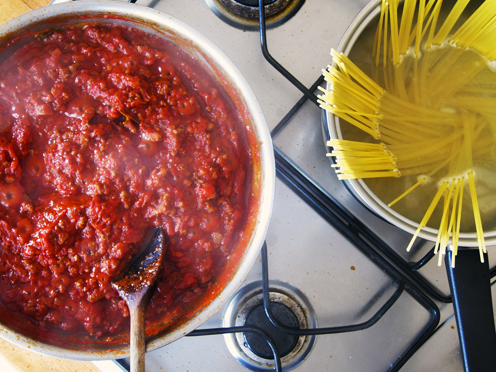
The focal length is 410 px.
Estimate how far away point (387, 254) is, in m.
0.39
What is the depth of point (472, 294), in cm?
33.6
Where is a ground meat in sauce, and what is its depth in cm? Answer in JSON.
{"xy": [95, 176], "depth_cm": 35.0}
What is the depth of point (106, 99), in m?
0.35
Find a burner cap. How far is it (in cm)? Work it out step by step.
Position in the image: (271, 330)
Opposite edges: (262, 357), (281, 303)
Apparent span = sqrt((281 - 262)^2 + (357 - 303)^2) = 57 px
Physical span: about 5.4 cm
Distance from the camera = focal length * physical span / apparent span = 410 * 5.4 / 57 = 38.8 cm
